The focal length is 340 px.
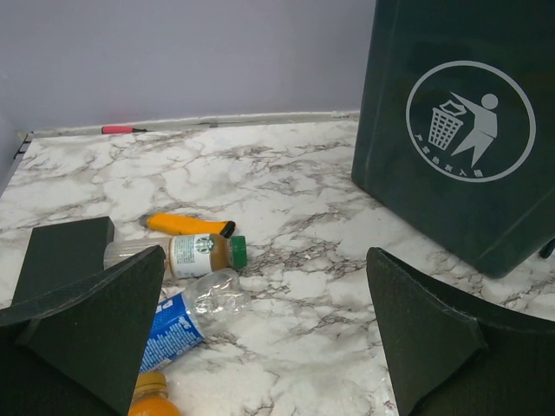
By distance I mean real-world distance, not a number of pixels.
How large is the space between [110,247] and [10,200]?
0.807 feet

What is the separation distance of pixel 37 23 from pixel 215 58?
0.273m

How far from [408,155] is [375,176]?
76mm

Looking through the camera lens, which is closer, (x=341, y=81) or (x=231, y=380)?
(x=231, y=380)

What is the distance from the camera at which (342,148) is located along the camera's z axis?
2.022 feet

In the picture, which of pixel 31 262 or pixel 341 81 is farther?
pixel 341 81

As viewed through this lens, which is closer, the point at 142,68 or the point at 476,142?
the point at 476,142

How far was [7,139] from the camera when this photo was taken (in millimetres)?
623

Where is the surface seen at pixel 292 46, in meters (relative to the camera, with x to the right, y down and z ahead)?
(0.022, -0.293, 0.597)

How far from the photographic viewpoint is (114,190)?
21.25 inches

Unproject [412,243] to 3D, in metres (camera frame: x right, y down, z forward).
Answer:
(0.189, 0.044, 0.485)

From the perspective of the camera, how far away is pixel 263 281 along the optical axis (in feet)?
1.449

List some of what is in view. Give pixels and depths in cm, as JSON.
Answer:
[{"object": "green-capped bottle", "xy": [201, 255], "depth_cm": 40.9}]

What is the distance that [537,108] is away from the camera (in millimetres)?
286

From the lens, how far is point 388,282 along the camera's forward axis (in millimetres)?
120

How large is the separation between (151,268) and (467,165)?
1.157ft

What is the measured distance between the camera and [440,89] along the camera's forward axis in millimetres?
343

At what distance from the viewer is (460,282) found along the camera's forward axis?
0.446m
